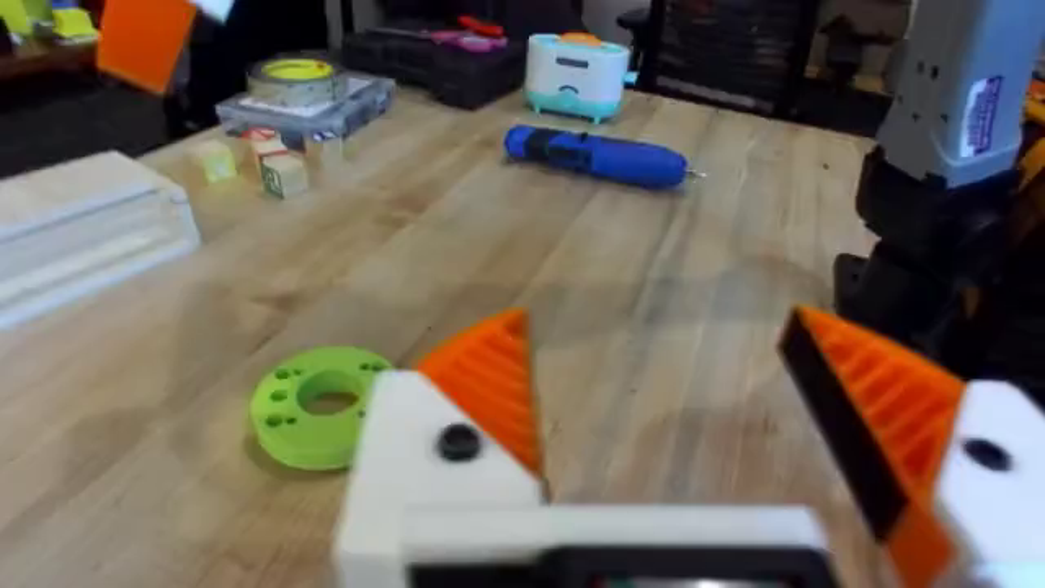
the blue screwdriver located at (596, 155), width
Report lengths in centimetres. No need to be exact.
4 cm.

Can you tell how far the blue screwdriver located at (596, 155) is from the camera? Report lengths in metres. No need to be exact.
0.65 m.

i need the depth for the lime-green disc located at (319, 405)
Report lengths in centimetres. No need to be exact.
37 cm.

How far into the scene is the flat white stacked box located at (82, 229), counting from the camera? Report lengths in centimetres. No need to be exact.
45 cm.

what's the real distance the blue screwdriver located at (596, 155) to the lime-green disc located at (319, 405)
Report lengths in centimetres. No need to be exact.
41 cm.

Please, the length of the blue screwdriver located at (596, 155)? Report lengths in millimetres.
208 mm.

